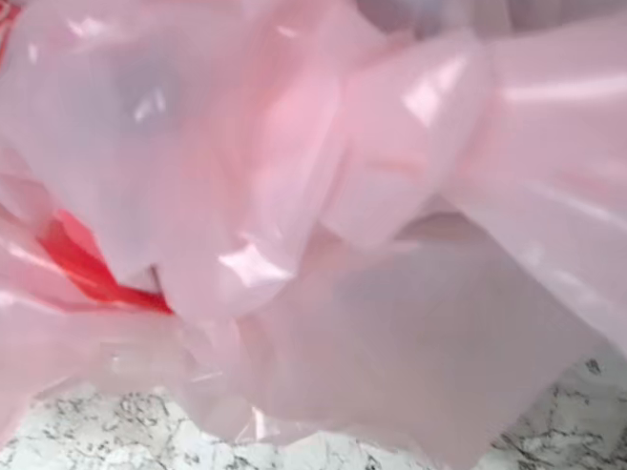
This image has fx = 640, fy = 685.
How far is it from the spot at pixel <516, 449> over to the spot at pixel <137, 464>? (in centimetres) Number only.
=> 14
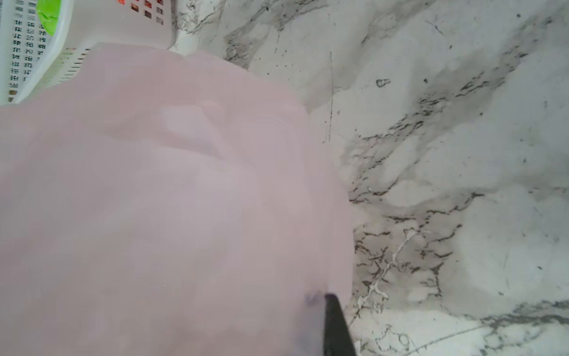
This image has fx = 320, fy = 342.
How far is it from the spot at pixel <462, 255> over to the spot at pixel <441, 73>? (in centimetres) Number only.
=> 8
